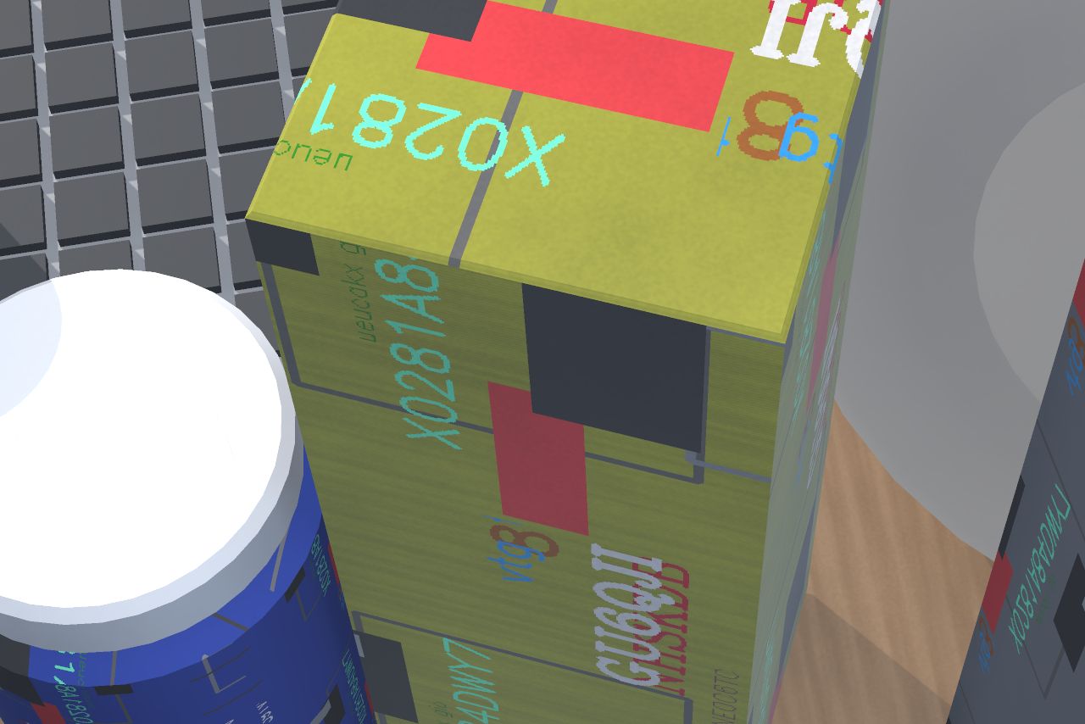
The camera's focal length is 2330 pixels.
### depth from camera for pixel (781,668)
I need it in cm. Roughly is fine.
46

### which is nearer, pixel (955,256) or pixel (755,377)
pixel (755,377)

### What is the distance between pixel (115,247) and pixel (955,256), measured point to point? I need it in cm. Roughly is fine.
19

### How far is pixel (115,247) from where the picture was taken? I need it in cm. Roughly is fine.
52

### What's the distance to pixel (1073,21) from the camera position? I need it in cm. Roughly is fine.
56

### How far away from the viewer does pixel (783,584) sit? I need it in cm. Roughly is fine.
40

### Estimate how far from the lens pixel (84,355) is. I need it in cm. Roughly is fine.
39

